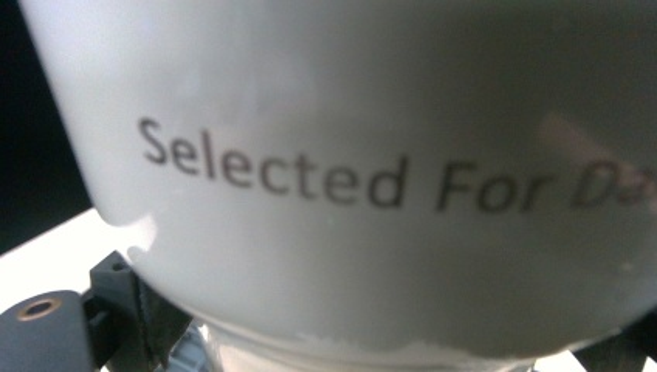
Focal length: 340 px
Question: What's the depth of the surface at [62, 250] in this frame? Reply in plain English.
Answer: Roughly 33.9 cm from the viewpoint.

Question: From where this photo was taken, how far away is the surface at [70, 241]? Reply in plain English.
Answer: Somewhere near 35.1 cm.

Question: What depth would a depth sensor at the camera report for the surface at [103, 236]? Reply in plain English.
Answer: The surface at [103, 236] sits about 35.8 cm away.

